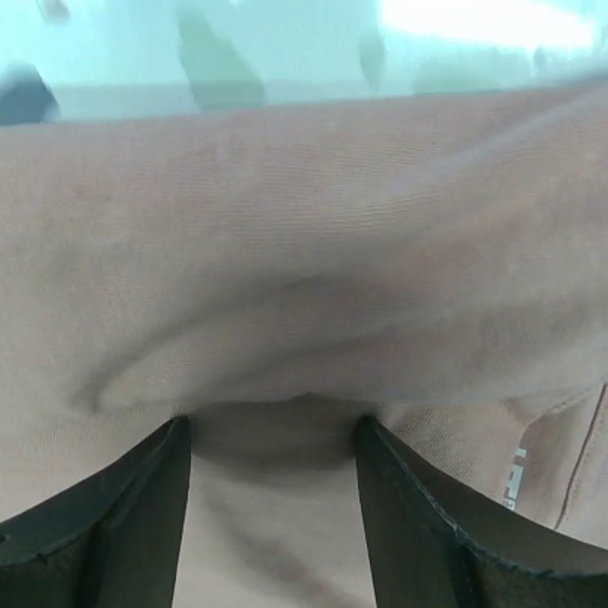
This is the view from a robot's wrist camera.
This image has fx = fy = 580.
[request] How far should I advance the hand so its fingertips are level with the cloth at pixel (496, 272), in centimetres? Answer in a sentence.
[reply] Looking down the gripper's axis, the fingertips are behind the cloth at pixel (496, 272) by 1.4 cm.
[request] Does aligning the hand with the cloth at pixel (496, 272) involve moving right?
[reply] Yes
